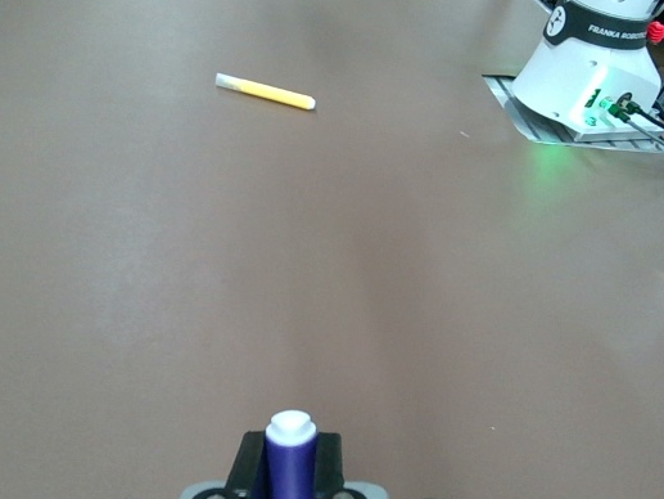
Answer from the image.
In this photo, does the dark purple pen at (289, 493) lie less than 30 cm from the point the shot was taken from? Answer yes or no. yes
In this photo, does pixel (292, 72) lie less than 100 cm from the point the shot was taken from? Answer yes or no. yes
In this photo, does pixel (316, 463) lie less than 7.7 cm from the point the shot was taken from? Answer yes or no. no
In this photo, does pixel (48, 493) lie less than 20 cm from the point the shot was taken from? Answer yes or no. no
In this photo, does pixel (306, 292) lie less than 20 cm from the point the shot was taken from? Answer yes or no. no
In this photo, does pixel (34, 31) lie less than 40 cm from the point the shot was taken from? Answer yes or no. no
